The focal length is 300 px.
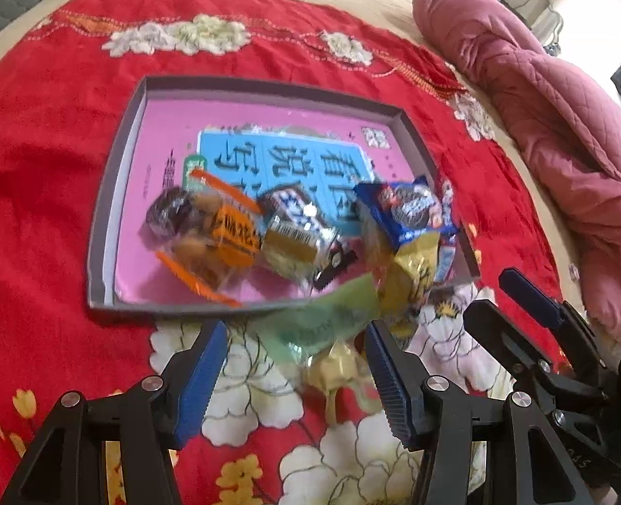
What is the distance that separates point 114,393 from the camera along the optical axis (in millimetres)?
132

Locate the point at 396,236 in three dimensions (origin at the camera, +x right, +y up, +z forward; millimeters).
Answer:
(58, 11, 194)

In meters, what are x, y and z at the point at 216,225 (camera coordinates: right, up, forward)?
(-0.053, 0.015, 0.161)

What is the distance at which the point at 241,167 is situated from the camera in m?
0.238

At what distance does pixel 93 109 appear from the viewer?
0.659ft

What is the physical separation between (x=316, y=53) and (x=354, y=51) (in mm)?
94

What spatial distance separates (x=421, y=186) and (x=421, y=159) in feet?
0.345

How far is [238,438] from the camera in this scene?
152mm

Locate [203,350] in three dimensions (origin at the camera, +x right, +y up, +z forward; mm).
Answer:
(-37, -34, 94)

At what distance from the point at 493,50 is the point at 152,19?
748 millimetres

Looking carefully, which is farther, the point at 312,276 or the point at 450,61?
the point at 450,61

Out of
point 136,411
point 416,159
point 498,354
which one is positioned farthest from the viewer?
point 416,159

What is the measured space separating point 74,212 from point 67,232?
0.016m

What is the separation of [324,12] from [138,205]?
54.8 cm

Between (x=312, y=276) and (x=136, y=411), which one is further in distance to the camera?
(x=312, y=276)

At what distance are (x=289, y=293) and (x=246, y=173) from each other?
4.23 inches

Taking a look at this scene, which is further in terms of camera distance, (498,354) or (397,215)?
(397,215)

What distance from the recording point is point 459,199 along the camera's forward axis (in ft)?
1.059

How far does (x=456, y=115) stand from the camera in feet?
1.420

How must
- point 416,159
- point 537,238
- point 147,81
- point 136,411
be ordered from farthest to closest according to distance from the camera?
point 537,238
point 416,159
point 147,81
point 136,411

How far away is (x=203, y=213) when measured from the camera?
177 mm

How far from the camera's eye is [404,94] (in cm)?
39.2

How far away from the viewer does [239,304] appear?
16.0cm
